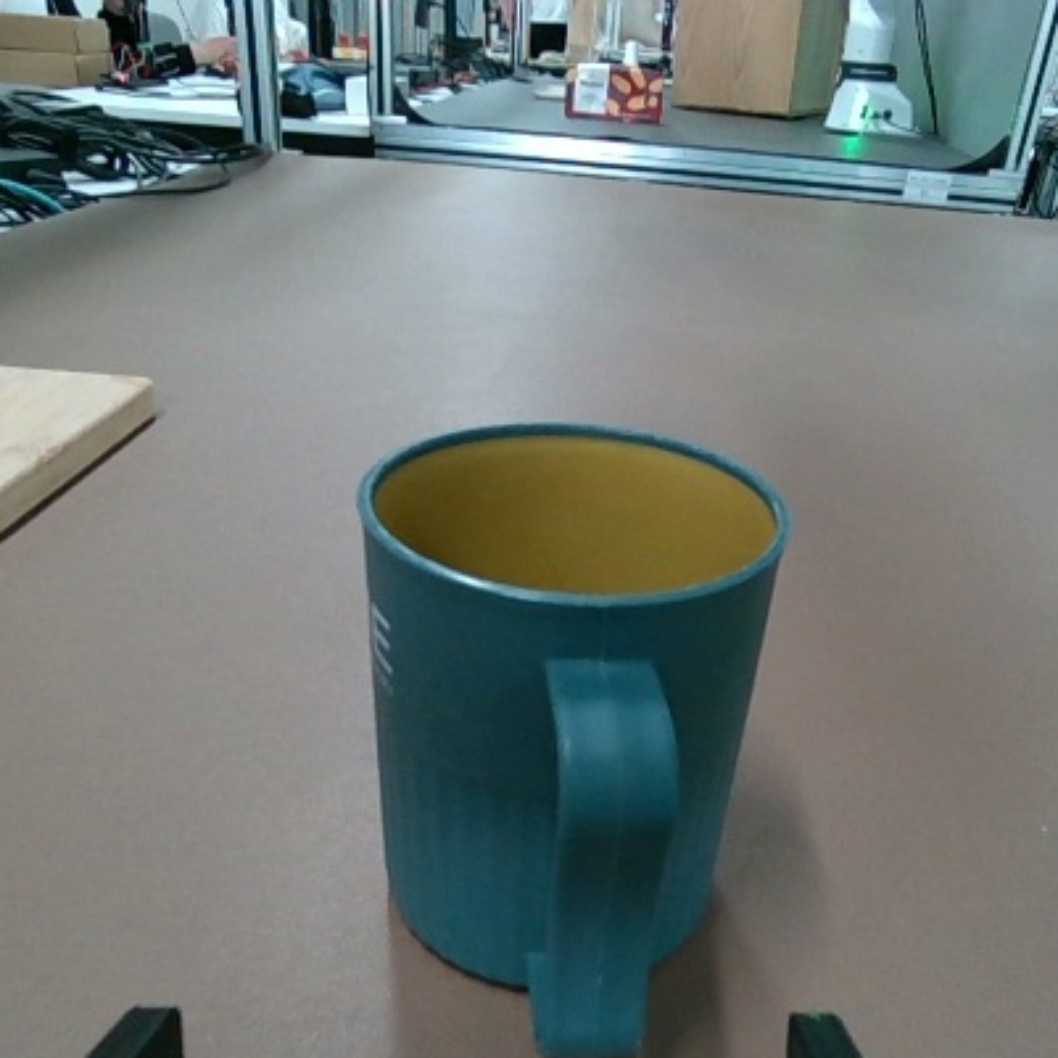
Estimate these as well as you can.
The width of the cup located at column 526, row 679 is 0.070 m.
